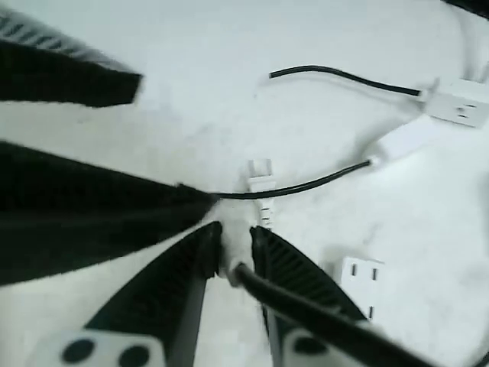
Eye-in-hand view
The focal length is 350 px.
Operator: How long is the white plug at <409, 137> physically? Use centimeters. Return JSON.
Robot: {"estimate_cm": 6}
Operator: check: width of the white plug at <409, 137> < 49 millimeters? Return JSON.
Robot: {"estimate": true}
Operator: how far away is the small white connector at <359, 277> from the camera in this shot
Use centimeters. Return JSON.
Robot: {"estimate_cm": 23}
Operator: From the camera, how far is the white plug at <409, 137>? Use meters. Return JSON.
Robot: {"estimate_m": 0.26}
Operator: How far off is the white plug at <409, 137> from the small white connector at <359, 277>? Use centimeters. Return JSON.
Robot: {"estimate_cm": 11}
